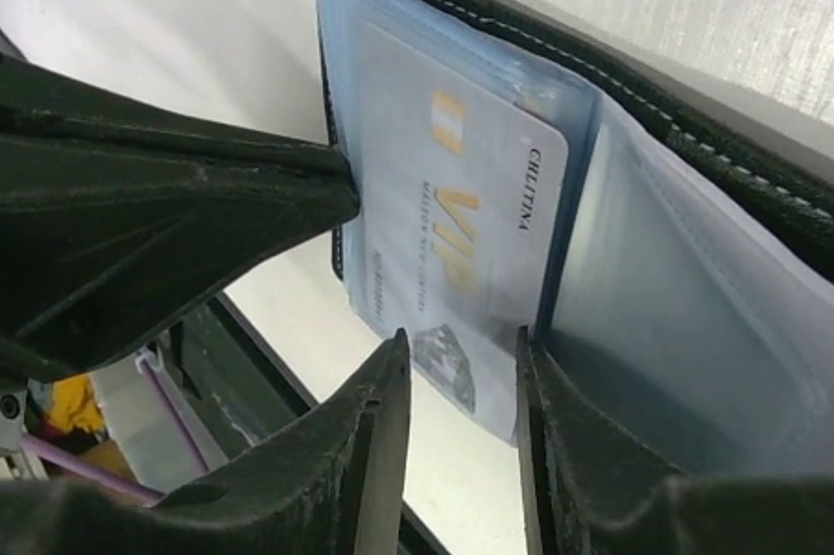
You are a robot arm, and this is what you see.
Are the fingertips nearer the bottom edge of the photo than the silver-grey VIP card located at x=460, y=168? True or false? true
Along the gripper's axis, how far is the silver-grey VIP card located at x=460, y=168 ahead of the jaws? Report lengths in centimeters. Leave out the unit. 2.3
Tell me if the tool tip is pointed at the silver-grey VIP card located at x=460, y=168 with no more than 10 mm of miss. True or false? false
